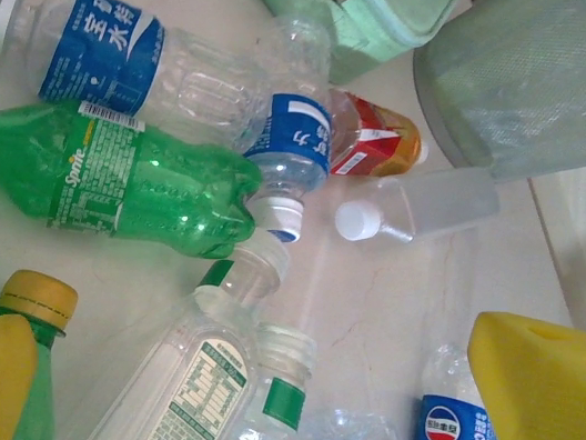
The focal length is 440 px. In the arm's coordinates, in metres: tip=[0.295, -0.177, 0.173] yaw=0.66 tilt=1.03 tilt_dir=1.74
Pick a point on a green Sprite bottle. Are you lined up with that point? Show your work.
Green Sprite bottle: at (132, 180)
Where the gripper would land if lowered vertically: (49, 352)
Offset right in the image ~ 0.008 m
Offset up in the image ~ 0.069 m
Image right, in the arm's axes = (cos(yaw), sin(yaw)) = (cos(0.66), sin(0.66)) = (0.790, 0.613)
Image up, in the arm's axes = (-sin(yaw), cos(yaw)) = (-0.613, 0.790)
Move = offset right * image right + offset up * image up = 0.008 * (0.790, 0.613) + 0.069 * (-0.613, 0.790) = (-0.036, 0.059) m
New position = tip + move = (0.295, -0.177) + (-0.036, 0.059) = (0.259, -0.118) m
Distance to move = sqrt((-0.036)**2 + 0.059**2) = 0.069 m
Lined up (within 0.02 m)? 0.069 >= 0.02, so no
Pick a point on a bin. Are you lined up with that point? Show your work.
Bin: at (519, 75)
Where the gripper would land if lowered vertically: (49, 352)
Offset right in the image ~ 0.368 m
Offset up in the image ~ 0.251 m
Image right, in the arm's axes = (cos(yaw), sin(yaw)) = (cos(0.66), sin(0.66)) = (0.790, 0.613)
Image up, in the arm's axes = (-sin(yaw), cos(yaw)) = (-0.613, 0.790)
Move = offset right * image right + offset up * image up = 0.368 * (0.790, 0.613) + 0.251 * (-0.613, 0.790) = (0.137, 0.424) m
New position = tip + move = (0.295, -0.177) + (0.137, 0.424) = (0.432, 0.247) m
Distance to move = sqrt(0.137**2 + 0.424**2) = 0.446 m
Lined up (within 0.02 m)? 0.446 >= 0.02, so no
